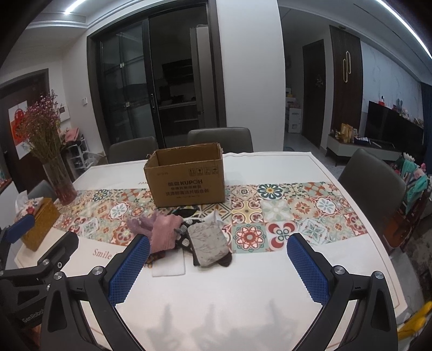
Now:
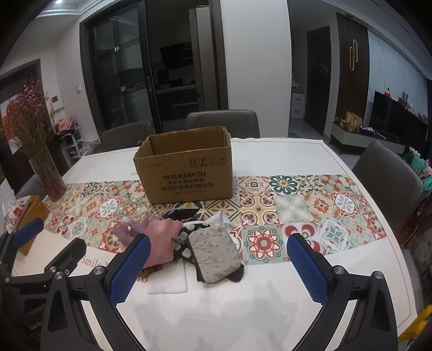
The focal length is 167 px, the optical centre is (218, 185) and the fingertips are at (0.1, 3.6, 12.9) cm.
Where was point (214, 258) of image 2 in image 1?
[207, 246]
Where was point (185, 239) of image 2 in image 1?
[184, 231]
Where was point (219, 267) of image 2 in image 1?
[211, 252]
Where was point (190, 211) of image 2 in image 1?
[189, 210]
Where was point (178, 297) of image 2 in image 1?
[177, 278]
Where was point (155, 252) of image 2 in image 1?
[160, 240]
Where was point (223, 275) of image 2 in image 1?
[214, 260]
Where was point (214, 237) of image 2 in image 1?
[207, 229]
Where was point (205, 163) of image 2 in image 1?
[201, 172]
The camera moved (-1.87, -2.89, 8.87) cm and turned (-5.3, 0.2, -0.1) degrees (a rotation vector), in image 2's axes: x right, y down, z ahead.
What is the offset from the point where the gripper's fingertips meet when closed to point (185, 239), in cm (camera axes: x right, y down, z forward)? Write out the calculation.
Match in image 1: (184, 231)
Lens distortion: small
With the camera's turn undone = (184, 231) rotated by (5.3, -0.2, 0.1) degrees = (184, 215)
Disparity in y = 215 - 239 = -24 px
Pixels from centre = 215 - 185 = 30 px
Depth = (focal length · move down - pixels from centre · move ahead) / disparity = (167 · (-2.89) - 30 · 8.87) / (-24) = (-482.63 - 266.1) / (-24) = -748.73 / (-24) = 31.2 cm
Right of the camera ≈ -6.5 cm
Down from the camera ≈ 10.6 cm
Offset = (right, down, depth) - fingertips = (-6.5, 10.6, 31.2) - (0.1, 3.6, 12.9) = (-6.6, 7.0, 18.3) cm
Would the fingertips close on that exact spot? no
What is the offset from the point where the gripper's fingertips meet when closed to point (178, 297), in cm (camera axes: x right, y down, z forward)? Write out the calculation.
Match in image 1: (177, 278)
Lens distortion: too large to triangulate
Depth by eye ≈ 25.3 cm
Right of the camera ≈ -7.5 cm
Down from the camera ≈ 20.6 cm
Offset = (right, down, depth) - fingertips = (-7.5, 20.6, 25.3) - (0.1, 3.6, 12.9) = (-7.6, 17.0, 12.4) cm
Would the fingertips close on that exact spot? no
